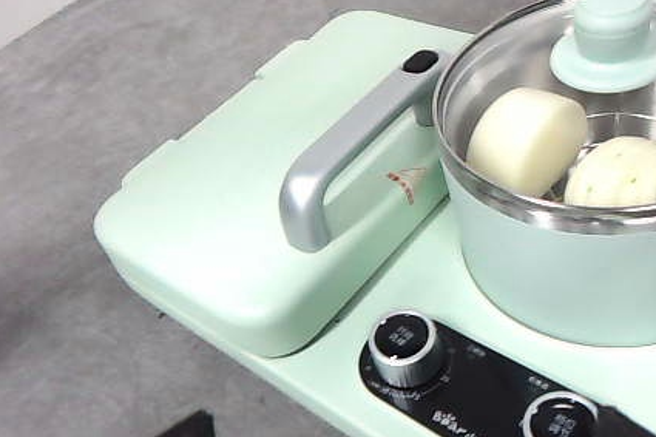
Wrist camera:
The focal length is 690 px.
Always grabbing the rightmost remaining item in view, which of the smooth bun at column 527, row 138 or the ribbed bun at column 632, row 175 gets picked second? the smooth bun
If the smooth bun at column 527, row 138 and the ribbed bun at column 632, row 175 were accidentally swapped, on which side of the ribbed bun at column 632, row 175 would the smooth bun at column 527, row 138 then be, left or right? right
